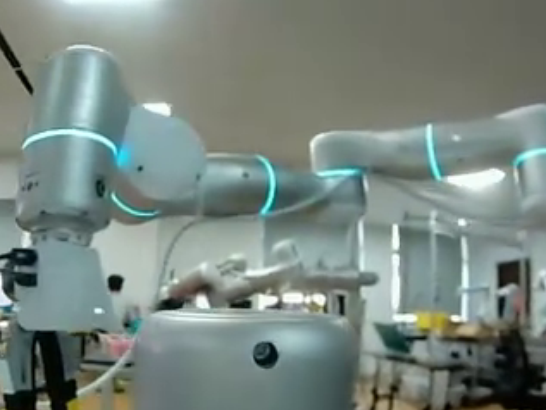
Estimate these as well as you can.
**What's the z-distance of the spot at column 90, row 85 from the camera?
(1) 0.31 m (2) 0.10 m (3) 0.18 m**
(1) 0.31 m

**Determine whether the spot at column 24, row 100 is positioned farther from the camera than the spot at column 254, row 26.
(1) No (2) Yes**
(2) Yes

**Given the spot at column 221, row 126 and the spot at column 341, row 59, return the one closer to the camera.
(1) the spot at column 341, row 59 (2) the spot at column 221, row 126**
(1) the spot at column 341, row 59

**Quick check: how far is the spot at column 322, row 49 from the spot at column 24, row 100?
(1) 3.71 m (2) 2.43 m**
(2) 2.43 m

